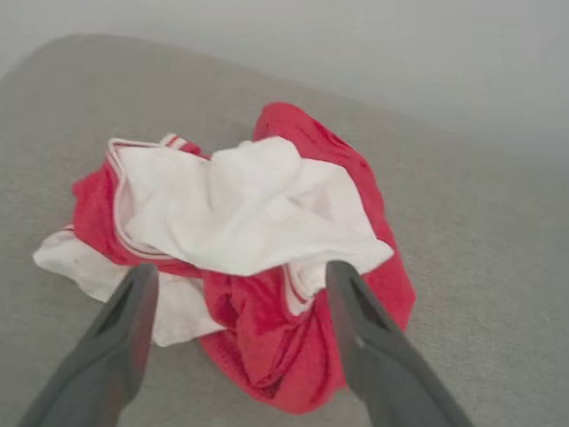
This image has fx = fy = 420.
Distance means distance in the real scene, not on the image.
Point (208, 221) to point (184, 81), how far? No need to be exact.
Roughly 25 centimetres.

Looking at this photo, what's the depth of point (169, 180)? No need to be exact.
It's roughly 21 centimetres from the lens.

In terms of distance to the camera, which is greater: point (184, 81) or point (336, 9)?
That would be point (336, 9).

